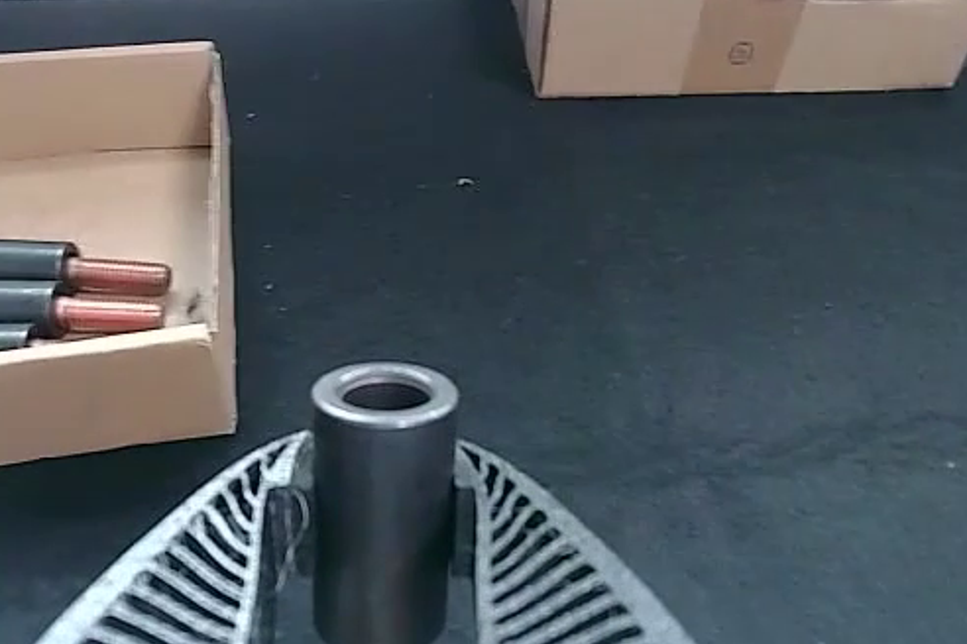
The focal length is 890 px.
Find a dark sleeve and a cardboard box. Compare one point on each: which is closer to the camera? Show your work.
Dark sleeve: pixel (384, 511), depth ≈ 11.8 cm
Cardboard box: pixel (24, 393), depth ≈ 23.7 cm
Comparison: 11.8 < 23.7
Answer: dark sleeve
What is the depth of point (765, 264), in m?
0.311
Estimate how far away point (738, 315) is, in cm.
29.5
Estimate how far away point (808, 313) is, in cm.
29.4
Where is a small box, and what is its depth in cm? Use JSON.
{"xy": [751, 2], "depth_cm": 36.2}
